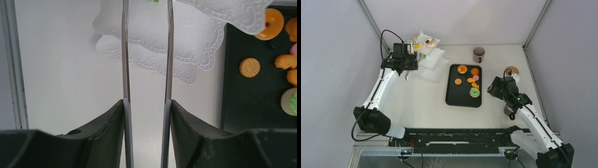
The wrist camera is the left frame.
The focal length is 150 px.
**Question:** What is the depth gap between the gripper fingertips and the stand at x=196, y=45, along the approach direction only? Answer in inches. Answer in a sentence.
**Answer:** Ignoring sideways offset, the stand at x=196, y=45 is ahead of the fingertips along the gripper's axis by 5.0 in.

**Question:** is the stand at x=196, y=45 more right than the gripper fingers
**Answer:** yes

